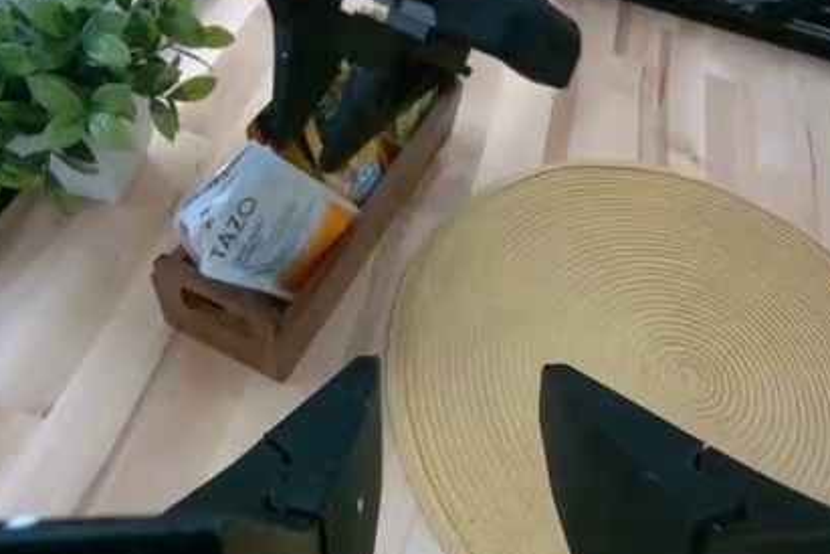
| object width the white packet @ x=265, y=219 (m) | 0.070 |
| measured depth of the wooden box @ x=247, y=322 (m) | 0.333 |
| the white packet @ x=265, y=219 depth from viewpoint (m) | 0.326 |
